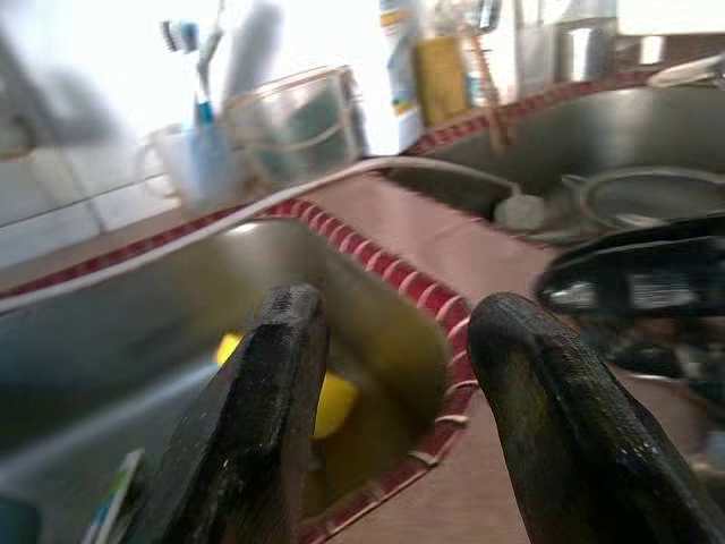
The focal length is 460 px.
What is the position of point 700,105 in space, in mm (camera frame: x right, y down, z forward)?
(393, -194, 535)

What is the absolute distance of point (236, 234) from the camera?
1.404 ft

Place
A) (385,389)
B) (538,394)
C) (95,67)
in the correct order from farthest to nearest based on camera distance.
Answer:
(95,67)
(385,389)
(538,394)

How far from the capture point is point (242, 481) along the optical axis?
0.184ft

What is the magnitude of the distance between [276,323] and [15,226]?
470 millimetres

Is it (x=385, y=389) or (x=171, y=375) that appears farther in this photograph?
(x=171, y=375)

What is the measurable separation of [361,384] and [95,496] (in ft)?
0.787

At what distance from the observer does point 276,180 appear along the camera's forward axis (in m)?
0.424

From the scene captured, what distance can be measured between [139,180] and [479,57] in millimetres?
406

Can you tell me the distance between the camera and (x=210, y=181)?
1.420 feet

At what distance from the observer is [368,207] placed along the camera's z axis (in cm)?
37.8

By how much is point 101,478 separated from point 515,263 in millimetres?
386

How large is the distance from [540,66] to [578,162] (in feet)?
0.459

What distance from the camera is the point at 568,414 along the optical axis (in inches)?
2.53

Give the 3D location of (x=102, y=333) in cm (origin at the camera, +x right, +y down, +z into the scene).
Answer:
(-23.7, 5.7, 40.7)

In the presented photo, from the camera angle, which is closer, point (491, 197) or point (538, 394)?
point (538, 394)

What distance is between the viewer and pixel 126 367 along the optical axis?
428 millimetres

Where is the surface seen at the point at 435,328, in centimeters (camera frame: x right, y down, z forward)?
(3.8, 3.2, 25.0)

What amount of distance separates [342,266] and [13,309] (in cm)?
27.1

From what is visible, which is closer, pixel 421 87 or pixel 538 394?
pixel 538 394

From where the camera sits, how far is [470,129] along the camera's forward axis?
0.535 m

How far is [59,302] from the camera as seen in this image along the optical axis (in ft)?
1.250

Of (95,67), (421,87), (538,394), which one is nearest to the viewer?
(538,394)
